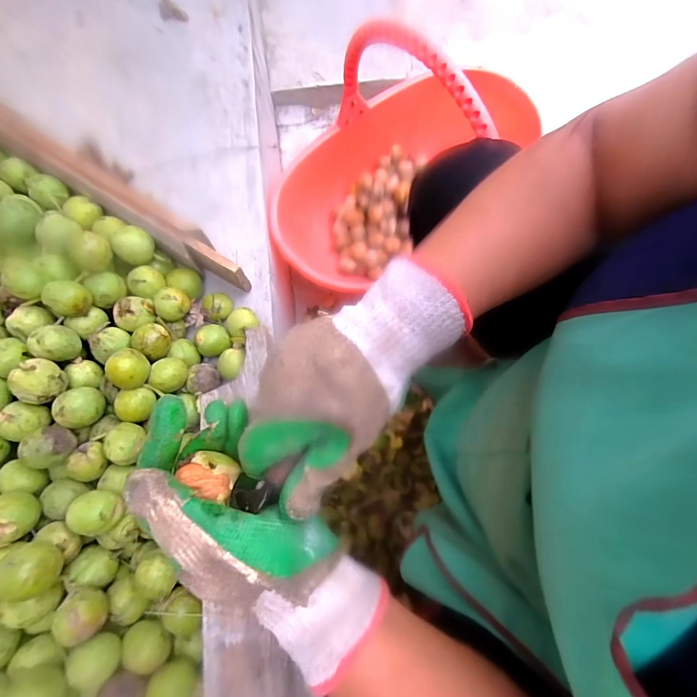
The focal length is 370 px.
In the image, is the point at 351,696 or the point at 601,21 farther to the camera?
the point at 601,21

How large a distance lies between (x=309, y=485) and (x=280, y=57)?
1030 mm

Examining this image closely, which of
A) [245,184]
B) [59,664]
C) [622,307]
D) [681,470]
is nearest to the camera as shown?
[681,470]

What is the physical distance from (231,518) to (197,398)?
302 millimetres

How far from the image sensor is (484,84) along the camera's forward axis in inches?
28.62

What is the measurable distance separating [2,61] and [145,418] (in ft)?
2.549

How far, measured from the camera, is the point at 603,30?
1051 mm

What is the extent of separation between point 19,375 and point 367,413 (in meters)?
0.400

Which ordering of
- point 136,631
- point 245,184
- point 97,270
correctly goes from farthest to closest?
point 245,184 → point 97,270 → point 136,631

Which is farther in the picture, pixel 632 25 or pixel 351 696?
pixel 632 25

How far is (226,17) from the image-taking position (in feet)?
2.523

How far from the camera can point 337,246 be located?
774 mm

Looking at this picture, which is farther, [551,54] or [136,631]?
[551,54]

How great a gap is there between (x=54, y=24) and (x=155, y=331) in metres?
0.730

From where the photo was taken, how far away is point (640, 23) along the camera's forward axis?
105.6cm

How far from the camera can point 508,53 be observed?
1058 millimetres

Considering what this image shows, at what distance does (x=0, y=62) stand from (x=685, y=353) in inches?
43.02

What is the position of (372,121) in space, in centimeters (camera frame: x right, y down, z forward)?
(4.6, -42.8, 71.4)

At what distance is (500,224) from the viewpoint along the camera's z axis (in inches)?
9.62

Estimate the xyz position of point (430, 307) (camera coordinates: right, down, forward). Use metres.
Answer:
(0.050, -0.025, 0.227)

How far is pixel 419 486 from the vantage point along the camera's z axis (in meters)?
0.632

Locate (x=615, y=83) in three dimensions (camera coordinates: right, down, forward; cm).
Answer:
(85.1, -84.6, 118.5)

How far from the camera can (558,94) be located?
3.851 feet
